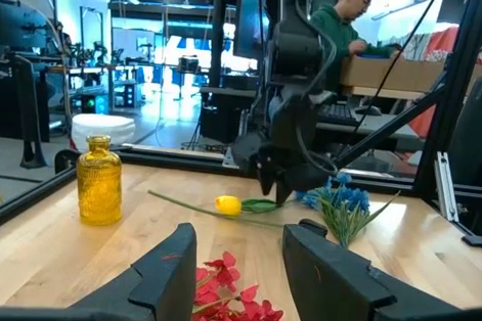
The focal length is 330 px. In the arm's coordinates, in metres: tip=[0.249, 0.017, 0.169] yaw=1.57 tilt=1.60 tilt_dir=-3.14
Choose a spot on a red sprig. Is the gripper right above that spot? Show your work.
Red sprig: at (234, 317)
Going straight down, the gripper lands: below the picture
Error right in the picture ≈ 0.020 m
Error up in the picture ≈ 0.139 m
Picture right, in the arm's axes = (cos(yaw), sin(yaw)) = (cos(1.57), sin(1.57)) = (0.001, 1.000)
Picture up, in the arm's axes = (-sin(yaw), cos(yaw)) = (-1.000, 0.001)
Move = error right × picture right + error up × picture up = 0.020 × (0.001, 1.000) + 0.139 × (-1.000, 0.001) = (-0.139, 0.020) m
Goal = tip + move = (0.249, 0.017) + (-0.139, 0.020) = (0.110, 0.037) m
Length of the move = √((-0.139)² + 0.020²) = 0.140 m
Lined up (within 0.02 m)? 0.140 ≥ 0.02, so no
